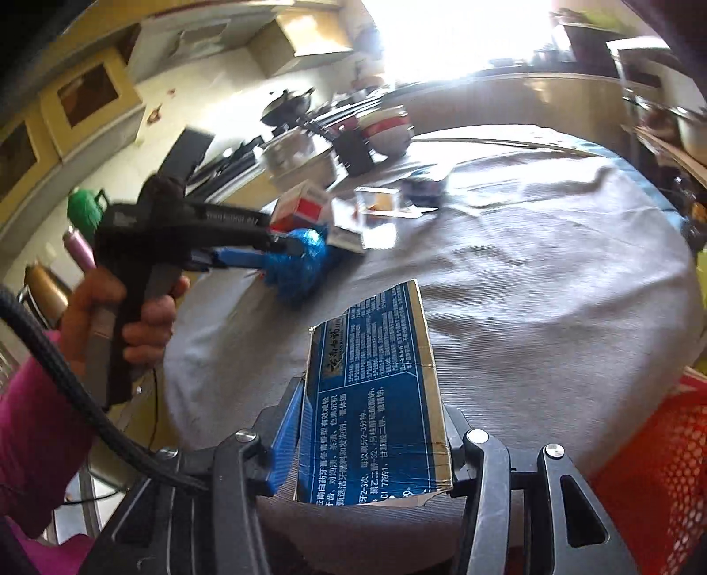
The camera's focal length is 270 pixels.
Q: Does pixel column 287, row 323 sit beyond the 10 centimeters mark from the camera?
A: Yes
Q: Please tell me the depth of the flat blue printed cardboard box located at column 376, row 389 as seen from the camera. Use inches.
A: Approximately 3.8 inches
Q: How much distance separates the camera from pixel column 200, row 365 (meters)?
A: Approximately 0.286 meters
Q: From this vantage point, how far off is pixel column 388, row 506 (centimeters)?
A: Approximately 11.3 centimeters
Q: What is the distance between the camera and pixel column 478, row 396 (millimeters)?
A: Approximately 137 millimeters
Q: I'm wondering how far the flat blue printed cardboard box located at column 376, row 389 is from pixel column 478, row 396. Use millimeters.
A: Approximately 76 millimeters
